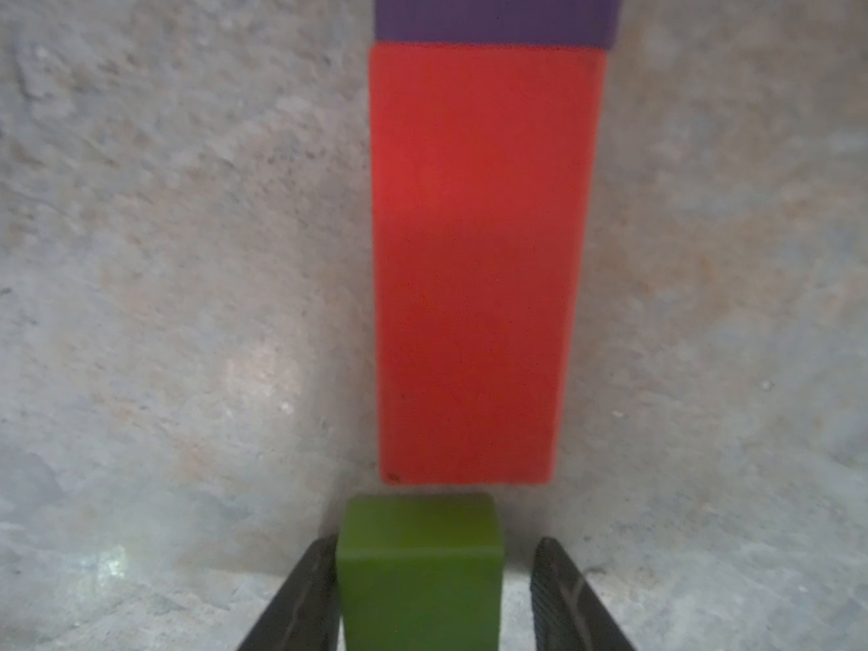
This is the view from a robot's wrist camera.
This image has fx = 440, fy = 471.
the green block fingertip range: 18 mm
